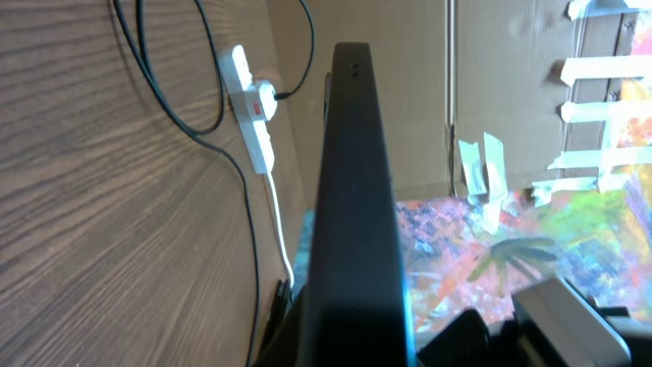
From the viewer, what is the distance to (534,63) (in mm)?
837

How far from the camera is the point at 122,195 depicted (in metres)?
0.250

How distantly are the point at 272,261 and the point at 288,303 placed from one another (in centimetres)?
7.9

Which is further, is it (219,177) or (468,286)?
(468,286)

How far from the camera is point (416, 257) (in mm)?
1104

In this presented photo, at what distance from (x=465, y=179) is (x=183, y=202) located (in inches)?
33.23

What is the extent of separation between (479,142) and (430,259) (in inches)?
16.43

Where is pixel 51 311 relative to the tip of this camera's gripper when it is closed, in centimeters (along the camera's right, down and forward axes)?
(-15.5, 3.8, 9.0)

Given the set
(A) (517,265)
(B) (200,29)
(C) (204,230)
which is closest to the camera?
(C) (204,230)

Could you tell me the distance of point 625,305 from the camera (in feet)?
3.752

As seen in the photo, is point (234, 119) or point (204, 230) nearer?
point (204, 230)

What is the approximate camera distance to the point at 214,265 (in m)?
0.384

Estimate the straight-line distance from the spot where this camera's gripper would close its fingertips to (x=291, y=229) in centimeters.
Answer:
70.2

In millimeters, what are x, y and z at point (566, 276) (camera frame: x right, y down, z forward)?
(810, 313, 1107)

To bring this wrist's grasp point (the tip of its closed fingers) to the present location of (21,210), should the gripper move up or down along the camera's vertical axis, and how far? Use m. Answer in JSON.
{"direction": "up", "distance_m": 0.020}

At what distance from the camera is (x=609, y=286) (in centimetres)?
111.2

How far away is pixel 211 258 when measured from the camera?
0.378m

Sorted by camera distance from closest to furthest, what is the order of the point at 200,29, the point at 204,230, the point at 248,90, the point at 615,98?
1. the point at 204,230
2. the point at 200,29
3. the point at 248,90
4. the point at 615,98

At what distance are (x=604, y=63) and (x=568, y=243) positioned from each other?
0.548 metres

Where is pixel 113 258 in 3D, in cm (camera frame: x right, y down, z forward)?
(-15.2, 5.3, 23.4)

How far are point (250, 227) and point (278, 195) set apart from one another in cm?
20.0

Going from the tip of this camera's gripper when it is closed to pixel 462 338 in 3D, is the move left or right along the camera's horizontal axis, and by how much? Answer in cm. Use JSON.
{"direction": "right", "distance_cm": 8.8}

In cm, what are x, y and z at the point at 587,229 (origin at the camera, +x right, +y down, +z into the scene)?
(81.7, 14.4, 102.9)

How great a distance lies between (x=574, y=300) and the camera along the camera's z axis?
150 millimetres

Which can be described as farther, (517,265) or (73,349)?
(517,265)

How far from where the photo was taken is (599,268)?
1.087 meters

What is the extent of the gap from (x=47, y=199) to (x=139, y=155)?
9.0cm
